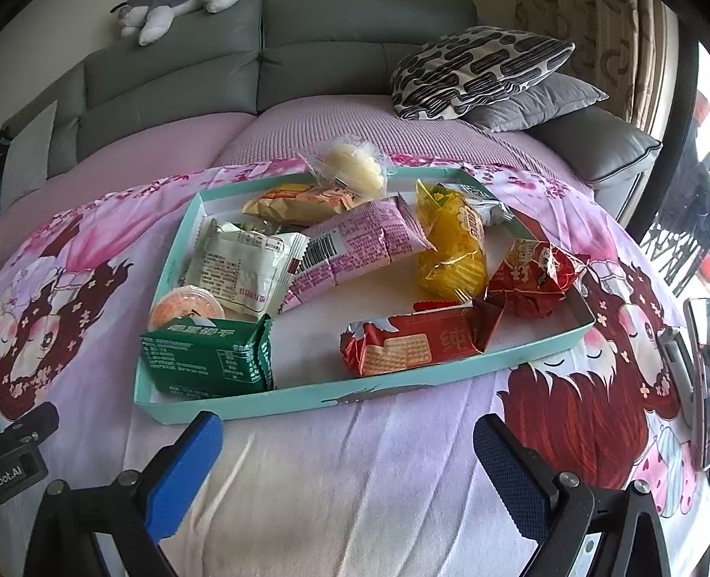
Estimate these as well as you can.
> is the shallow teal tray at (261, 405) more distant from the lens than the yellow bag at (448, 253)
Reply YES or NO.
NO
> So how far away from us is the crumpled red bag at (531, 278) in this picture?
Approximately 17.4 cm.
> Measure the green packet at (207, 357) to the shallow teal tray at (261, 405), straight line.
3.6 cm
> Checking: how far is the yellow bag at (448, 253) from the orange-printed packet at (301, 203)?
roughly 12.5 cm
> Relative to the red cracker packet at (418, 345), how far back does the small orange-lidded cup at (185, 305) sit?
The gap is 2.7 cm.
> Which is closer: the cartoon-print cloth at (389, 494), the pink packet at (360, 244)?
It looks like the cartoon-print cloth is nearer.
> Camera distance of the white packet at (241, 269)?
Somewhere near 18.3 cm.
> Could you work out the distance between the crumpled red bag at (531, 278) and the small orange-lidded cup at (185, 305)?
About 21.6 cm, straight-line.
